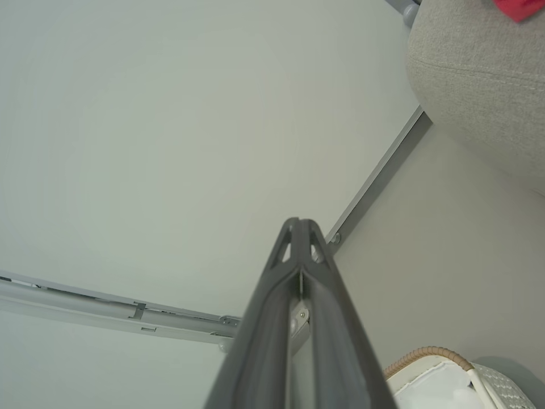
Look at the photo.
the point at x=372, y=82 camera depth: 0.59 meters
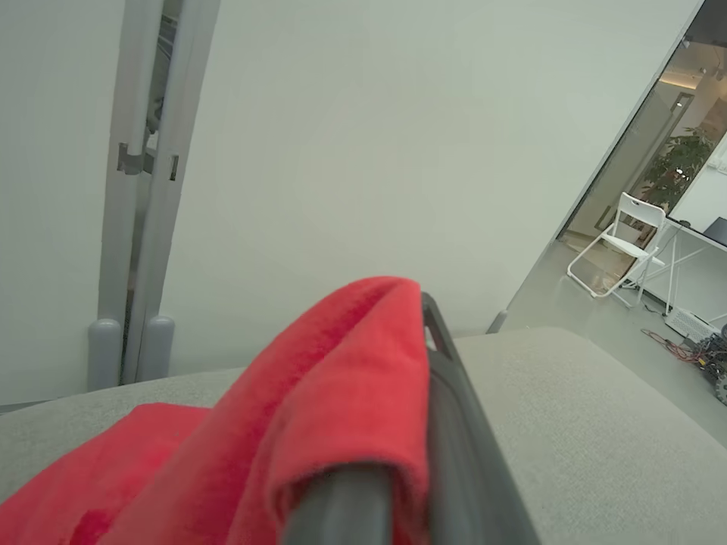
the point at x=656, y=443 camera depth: 0.57 meters
